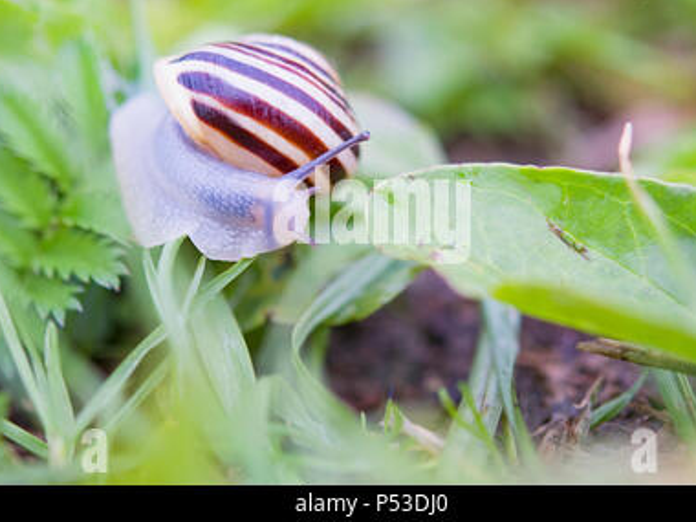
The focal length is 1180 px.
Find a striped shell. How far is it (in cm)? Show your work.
Pixel: (261, 105)
Edge pixels: (154, 70), (356, 134)
Apparent span = sqrt((356 - 154)^2 + (134 - 70)^2) = 212 px
Real span ≈ 2.0 cm
Depth = focal length * real span / apparent span = 1180 * 2.0 / 212 = 11.1 cm
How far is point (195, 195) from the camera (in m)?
0.11
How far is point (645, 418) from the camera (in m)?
0.10
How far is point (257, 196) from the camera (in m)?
0.11
